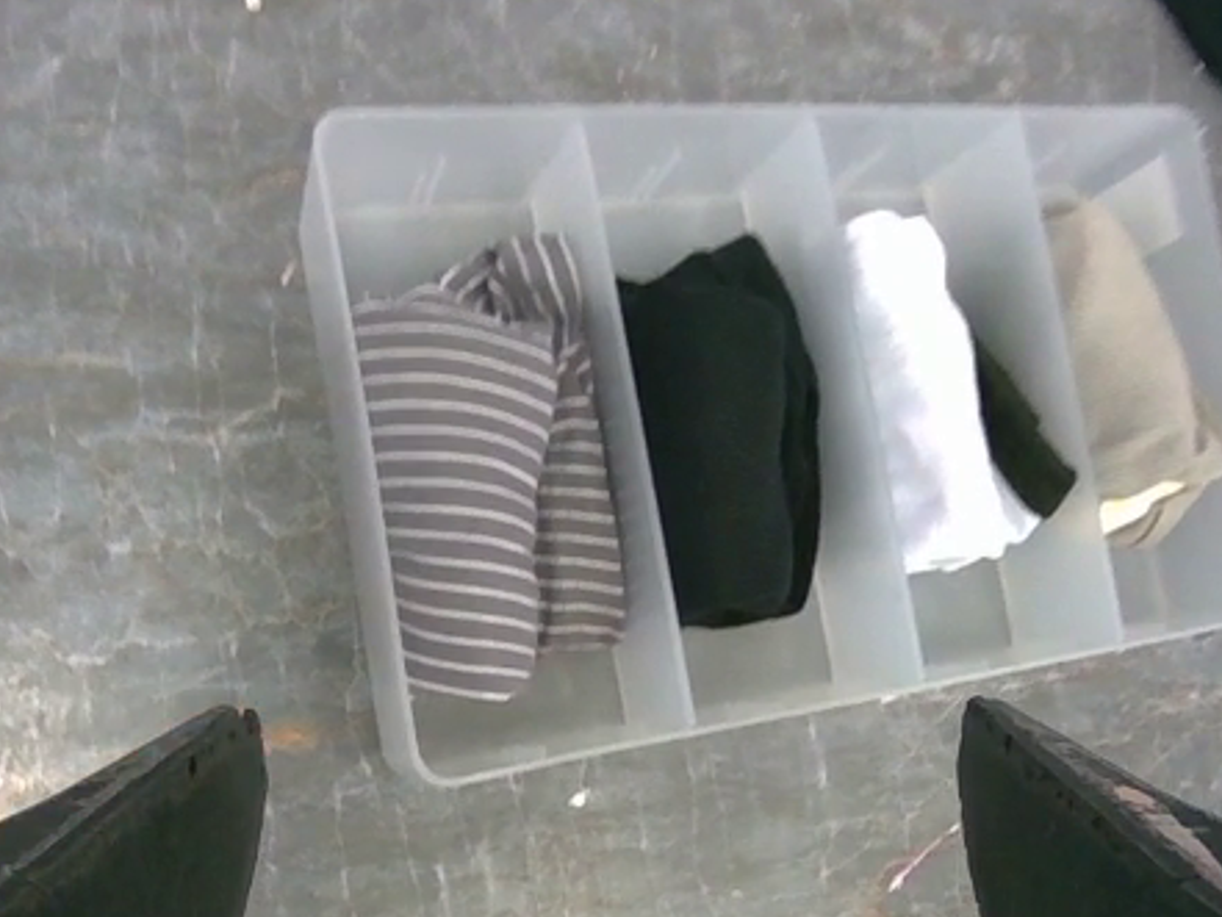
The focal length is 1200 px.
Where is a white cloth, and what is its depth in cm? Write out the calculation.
Position in the image: (968, 516)
Edge pixels: (906, 216), (975, 561)
Size in pixels = sqrt((975 - 906)^2 + (561 - 216)^2) = 352 px
Real size: about 10.1 cm
Depth = focal length * real size / size in pixels = 1200 * 10.1 / 352 = 34.4 cm
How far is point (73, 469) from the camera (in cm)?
32.0
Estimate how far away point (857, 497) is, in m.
0.354
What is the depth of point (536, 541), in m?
0.311
